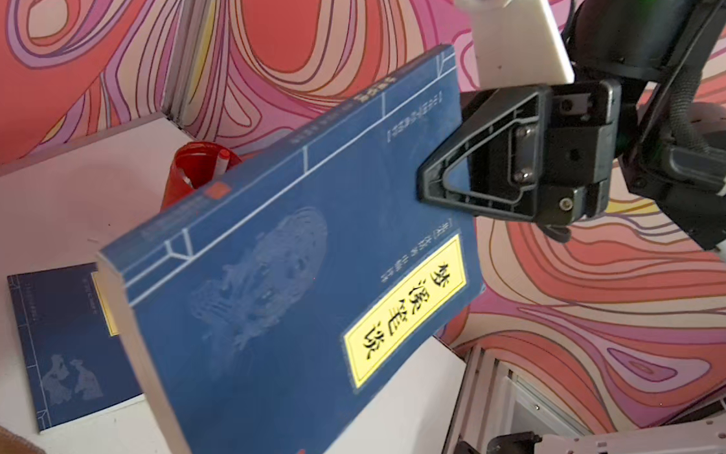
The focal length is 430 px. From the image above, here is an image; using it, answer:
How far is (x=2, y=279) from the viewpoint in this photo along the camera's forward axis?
1.468 ft

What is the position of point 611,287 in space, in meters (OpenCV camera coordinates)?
(0.356, 0.087, 0.701)

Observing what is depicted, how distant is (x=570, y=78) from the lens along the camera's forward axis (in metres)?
0.268

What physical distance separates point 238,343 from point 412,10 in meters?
0.601

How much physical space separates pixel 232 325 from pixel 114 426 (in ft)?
1.243

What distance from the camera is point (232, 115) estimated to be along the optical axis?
0.826m

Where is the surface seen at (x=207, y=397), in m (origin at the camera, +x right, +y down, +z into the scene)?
(-0.055, 0.056, 0.142)

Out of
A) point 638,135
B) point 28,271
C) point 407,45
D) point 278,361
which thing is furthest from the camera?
point 407,45

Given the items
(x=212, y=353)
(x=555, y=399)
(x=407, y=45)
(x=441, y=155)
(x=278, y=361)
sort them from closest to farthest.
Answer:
(x=212, y=353) < (x=278, y=361) < (x=441, y=155) < (x=407, y=45) < (x=555, y=399)

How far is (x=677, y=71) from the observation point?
0.990 ft

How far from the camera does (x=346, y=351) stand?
198 millimetres

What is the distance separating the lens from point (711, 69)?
0.567m

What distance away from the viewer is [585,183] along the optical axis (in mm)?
261

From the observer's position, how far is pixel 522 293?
2.466 ft

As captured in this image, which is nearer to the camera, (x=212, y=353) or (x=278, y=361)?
(x=212, y=353)

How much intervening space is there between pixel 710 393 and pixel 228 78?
904mm

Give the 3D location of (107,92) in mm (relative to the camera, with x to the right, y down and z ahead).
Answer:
(-432, -211, 688)

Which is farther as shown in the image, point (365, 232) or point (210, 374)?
point (365, 232)

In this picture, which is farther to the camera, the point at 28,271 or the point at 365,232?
the point at 28,271

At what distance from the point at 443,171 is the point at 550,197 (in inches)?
2.97

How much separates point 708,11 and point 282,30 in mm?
577

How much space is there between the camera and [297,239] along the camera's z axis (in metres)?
0.167

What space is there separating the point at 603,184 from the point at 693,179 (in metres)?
0.084
